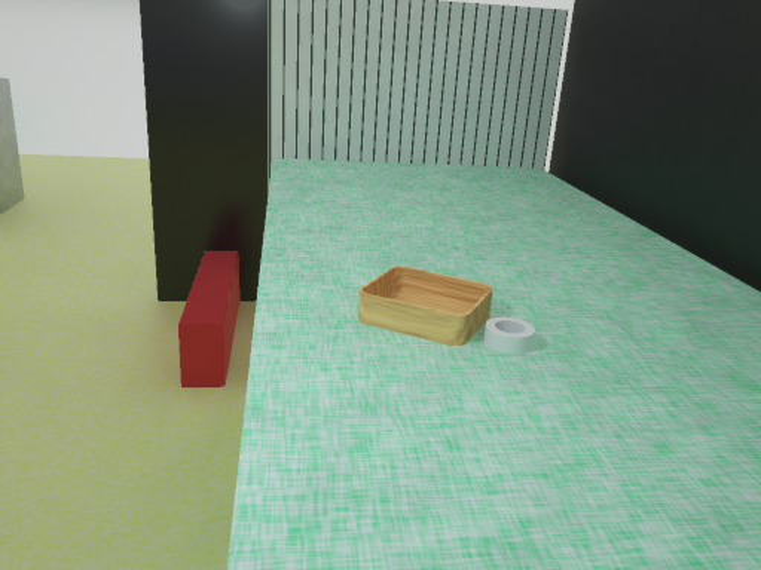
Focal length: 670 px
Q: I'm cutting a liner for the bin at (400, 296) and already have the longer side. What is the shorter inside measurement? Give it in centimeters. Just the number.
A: 10.2
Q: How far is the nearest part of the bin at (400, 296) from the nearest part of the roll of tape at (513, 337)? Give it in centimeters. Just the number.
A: 1.2
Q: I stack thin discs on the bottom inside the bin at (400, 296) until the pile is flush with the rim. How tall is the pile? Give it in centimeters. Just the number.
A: 3.1
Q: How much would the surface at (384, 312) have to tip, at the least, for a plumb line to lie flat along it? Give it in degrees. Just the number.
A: 0
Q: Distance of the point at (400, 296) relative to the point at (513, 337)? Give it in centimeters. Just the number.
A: 17.3
